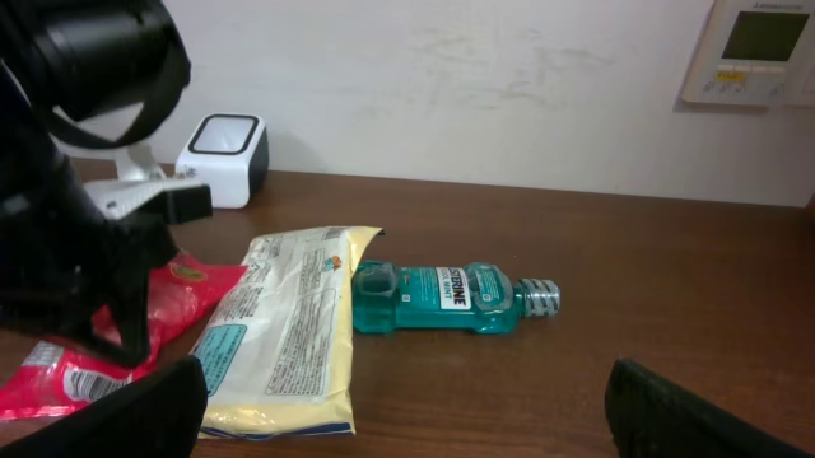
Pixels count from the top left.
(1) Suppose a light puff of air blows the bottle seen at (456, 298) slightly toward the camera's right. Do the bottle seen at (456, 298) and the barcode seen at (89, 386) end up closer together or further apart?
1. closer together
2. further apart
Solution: 2.
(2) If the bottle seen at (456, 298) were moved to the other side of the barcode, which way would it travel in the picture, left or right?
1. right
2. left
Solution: 2.
